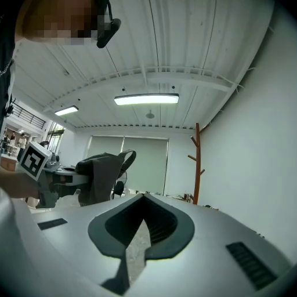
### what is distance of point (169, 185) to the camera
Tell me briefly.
Maybe 8 feet.

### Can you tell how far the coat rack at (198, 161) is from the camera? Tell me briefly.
2 feet, roughly.

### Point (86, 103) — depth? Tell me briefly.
The camera is 6 feet from point (86, 103).

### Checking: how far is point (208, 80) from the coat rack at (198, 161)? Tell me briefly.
Roughly 5 feet.

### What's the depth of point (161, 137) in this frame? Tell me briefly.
It's about 10 feet away.

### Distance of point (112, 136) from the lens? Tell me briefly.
Its depth is about 11 feet.

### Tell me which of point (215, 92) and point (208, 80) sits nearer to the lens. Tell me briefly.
Point (208, 80), I think.

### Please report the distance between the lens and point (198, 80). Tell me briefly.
4 feet from the camera.

